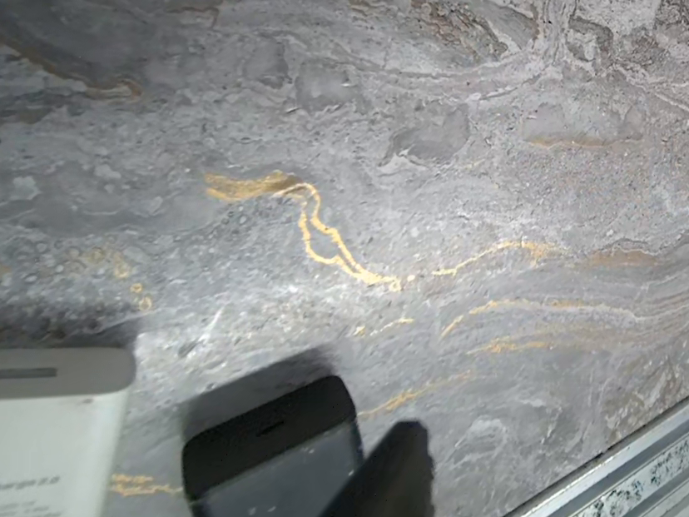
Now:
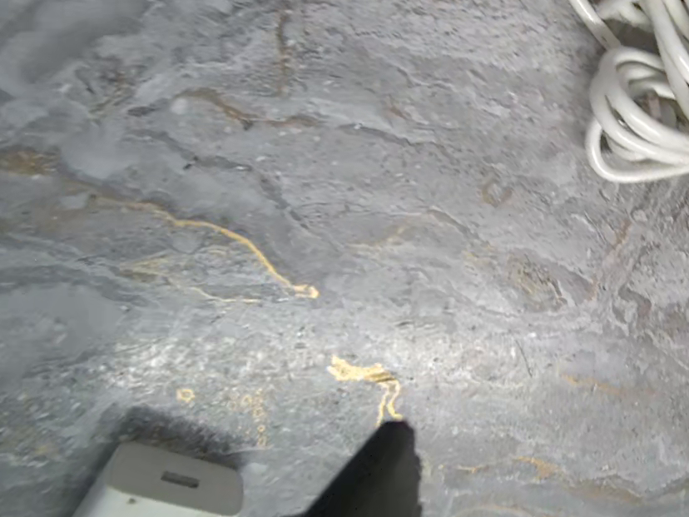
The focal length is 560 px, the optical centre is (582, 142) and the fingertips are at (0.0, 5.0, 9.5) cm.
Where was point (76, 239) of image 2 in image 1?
out of view
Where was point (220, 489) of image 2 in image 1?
[96, 370]
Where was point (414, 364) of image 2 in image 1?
[329, 161]
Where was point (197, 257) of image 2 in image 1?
out of view
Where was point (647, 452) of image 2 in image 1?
[652, 205]
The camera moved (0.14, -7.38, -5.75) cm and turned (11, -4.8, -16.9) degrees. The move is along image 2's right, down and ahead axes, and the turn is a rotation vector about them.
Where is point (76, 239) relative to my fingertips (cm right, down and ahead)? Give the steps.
In image 1: out of view, so can't triangulate
Depth ≈ 18.8 cm
Right of the camera ≈ -17.0 cm
Down from the camera ≈ 3.1 cm
Offset = (right, down, depth) - fingertips = (-17.0, 3.1, 18.8) - (0.0, 5.0, 9.5) = (-17.0, -1.9, 9.3) cm
Between the fingers? no
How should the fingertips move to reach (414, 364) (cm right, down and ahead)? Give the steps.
In image 1: (329, 161)
Lens distortion: small, but non-square pixels can throw off triangulation
Depth ≈ 25.1 cm
Right of the camera ≈ -7.5 cm
Down from the camera ≈ 9.3 cm
Offset = (right, down, depth) - fingertips = (-7.5, 9.3, 25.1) - (0.0, 5.0, 9.5) = (-7.5, 4.3, 15.6) cm
Between the fingers? no
